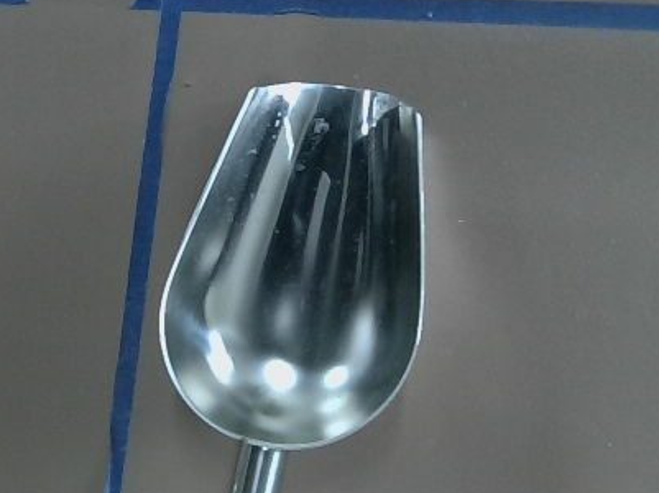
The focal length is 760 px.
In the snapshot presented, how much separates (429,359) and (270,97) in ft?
0.414

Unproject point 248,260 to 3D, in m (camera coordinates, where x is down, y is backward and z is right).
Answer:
(0.006, -0.307, -0.033)

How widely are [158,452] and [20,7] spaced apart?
0.713ft

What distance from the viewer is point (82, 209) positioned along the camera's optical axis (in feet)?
1.124

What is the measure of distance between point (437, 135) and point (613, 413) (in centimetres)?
13.0

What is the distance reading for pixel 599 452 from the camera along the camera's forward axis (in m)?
0.304

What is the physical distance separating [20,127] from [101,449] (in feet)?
0.506

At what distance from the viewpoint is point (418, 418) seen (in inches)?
12.39

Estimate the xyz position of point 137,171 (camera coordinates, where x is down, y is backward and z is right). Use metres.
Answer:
(-0.034, -0.339, -0.087)

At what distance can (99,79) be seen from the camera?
1.128 ft

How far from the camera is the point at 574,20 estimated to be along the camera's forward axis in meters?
0.313

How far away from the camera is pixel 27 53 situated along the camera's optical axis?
0.350 meters

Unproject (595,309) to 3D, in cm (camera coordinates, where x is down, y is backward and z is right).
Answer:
(2.5, -30.7, 10.4)

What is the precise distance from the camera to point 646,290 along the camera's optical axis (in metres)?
0.304

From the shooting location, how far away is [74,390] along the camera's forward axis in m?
0.339

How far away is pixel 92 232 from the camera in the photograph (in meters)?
0.341

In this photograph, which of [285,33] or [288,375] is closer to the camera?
[288,375]

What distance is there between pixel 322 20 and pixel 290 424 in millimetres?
170

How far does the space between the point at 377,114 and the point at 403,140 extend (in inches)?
0.62

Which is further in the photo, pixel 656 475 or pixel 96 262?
pixel 96 262

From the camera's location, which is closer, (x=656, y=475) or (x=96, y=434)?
(x=656, y=475)
